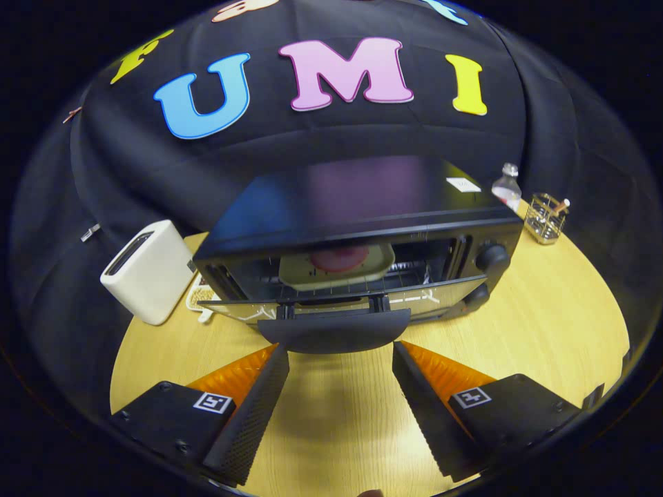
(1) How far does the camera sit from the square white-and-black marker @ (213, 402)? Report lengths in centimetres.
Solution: 6.0 cm
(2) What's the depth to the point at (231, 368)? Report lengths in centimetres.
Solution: 10.3 cm
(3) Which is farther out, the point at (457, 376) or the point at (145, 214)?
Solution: the point at (145, 214)
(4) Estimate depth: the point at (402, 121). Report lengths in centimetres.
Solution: 60.3 cm
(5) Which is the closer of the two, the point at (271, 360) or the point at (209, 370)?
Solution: the point at (271, 360)
